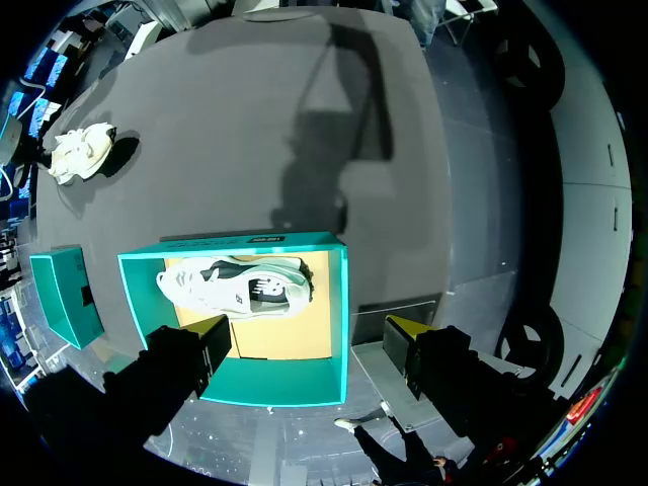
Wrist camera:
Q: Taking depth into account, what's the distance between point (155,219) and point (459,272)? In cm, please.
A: 167.2 centimetres
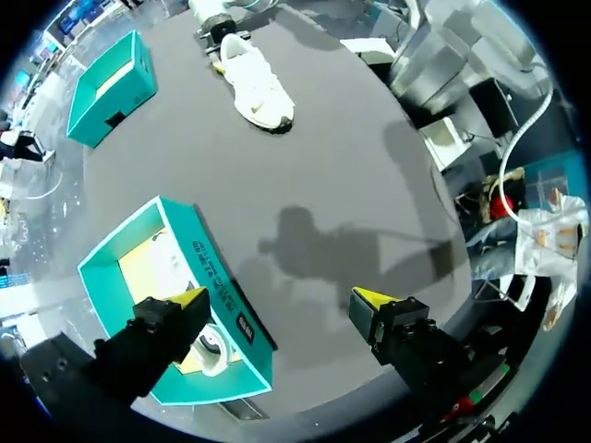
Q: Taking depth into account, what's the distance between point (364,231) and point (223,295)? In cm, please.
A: 31.2 centimetres
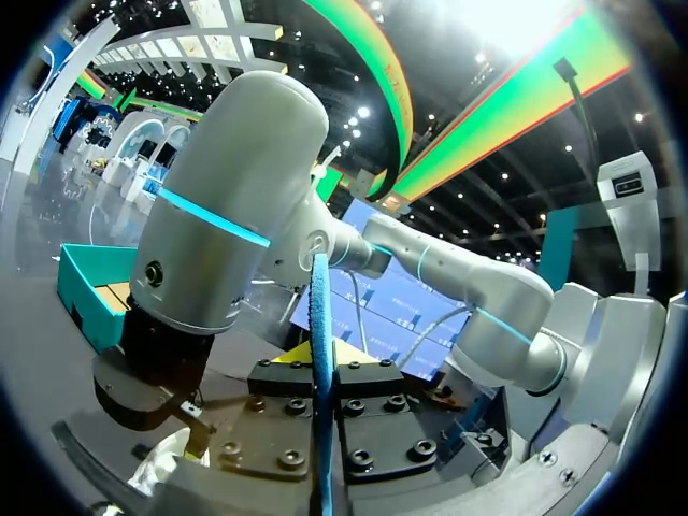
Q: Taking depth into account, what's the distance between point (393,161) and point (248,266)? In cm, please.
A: 579.1 centimetres
